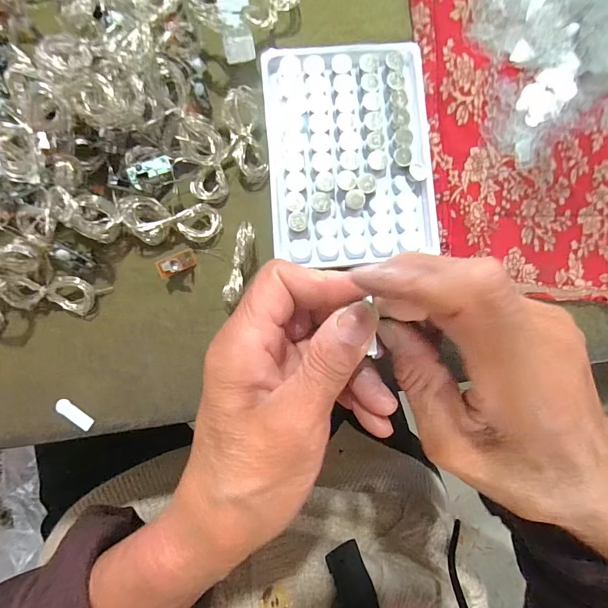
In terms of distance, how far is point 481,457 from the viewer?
134 mm

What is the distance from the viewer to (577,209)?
208 millimetres

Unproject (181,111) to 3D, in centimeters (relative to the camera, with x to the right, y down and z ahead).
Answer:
(-6.5, -10.3, 18.4)

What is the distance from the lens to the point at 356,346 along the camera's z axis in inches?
5.75

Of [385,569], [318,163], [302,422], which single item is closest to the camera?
[302,422]

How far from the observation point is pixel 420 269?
112 mm

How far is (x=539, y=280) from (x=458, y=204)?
6.4 centimetres

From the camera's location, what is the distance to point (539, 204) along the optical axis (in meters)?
0.206

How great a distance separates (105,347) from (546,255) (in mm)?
263

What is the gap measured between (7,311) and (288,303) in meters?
0.170

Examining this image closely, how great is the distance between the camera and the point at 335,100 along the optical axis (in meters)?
0.201

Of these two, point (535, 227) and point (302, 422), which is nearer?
point (302, 422)

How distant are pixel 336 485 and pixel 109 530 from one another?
0.686 feet

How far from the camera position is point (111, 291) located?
0.204m

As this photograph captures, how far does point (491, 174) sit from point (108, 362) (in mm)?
250

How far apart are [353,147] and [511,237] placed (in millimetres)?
107

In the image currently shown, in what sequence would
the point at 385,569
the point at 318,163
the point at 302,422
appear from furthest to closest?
the point at 385,569 > the point at 318,163 > the point at 302,422

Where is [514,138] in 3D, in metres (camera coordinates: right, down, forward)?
(0.125, -0.098, 0.205)

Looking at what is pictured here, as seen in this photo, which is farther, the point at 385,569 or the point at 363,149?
the point at 385,569

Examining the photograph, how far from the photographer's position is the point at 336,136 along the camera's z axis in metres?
0.200

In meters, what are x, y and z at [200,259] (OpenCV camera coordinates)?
(-0.062, -0.026, 0.206)

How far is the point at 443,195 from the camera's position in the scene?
8.13 inches
